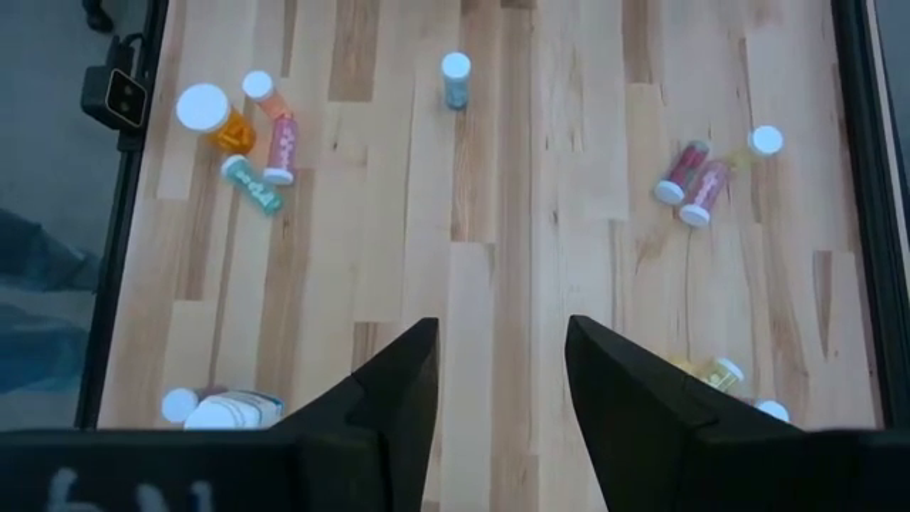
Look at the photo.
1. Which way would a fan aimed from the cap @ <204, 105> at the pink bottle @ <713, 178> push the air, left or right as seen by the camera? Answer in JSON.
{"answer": "right"}
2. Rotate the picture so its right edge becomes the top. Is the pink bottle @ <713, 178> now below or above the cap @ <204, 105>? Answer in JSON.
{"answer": "above"}
